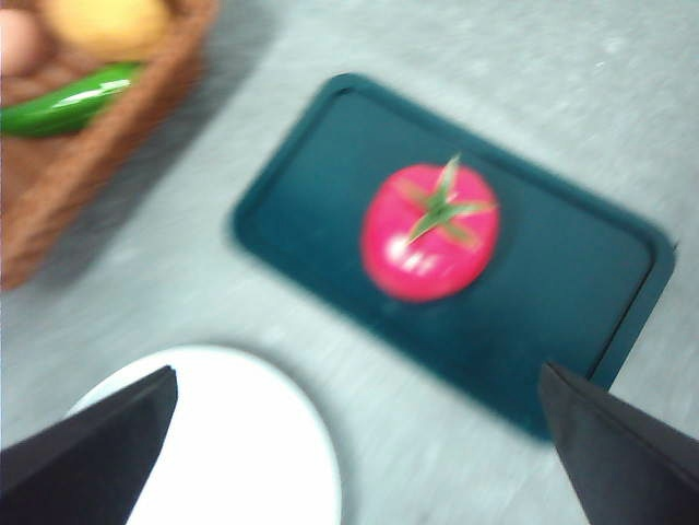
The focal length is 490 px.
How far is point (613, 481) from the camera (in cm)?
9.3
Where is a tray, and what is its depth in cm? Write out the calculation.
Pixel: (329, 186)
Opposite edges: (286, 138), (628, 353)
Size in the image = √((628 − 286)² + (353 − 138)²) = 404 px
Physical size ≈ 26.7 cm
Distance from the camera = focal length × physical size / size in the image = 490 × 26.7 / 404 = 32.4 cm
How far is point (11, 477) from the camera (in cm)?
7.4
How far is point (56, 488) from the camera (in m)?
0.08
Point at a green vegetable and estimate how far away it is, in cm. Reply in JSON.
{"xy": [66, 101], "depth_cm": 34.2}
